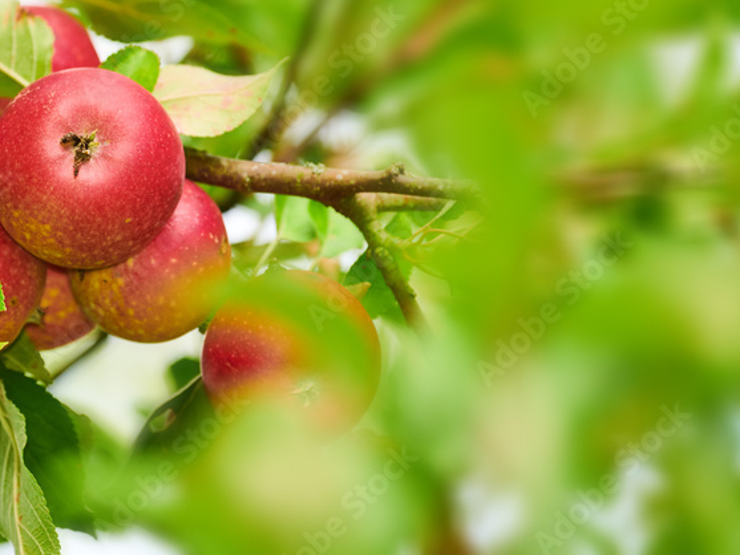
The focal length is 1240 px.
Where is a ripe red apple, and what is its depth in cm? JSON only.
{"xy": [85, 169], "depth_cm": 42.3}
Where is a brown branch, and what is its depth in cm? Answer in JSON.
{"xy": [318, 181], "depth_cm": 43.8}
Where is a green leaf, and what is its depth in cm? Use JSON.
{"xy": [144, 4], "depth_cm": 54.7}
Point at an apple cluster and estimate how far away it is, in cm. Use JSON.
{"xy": [32, 225], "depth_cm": 42.6}
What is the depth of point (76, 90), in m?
0.428
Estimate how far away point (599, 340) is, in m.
0.202
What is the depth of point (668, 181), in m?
0.223
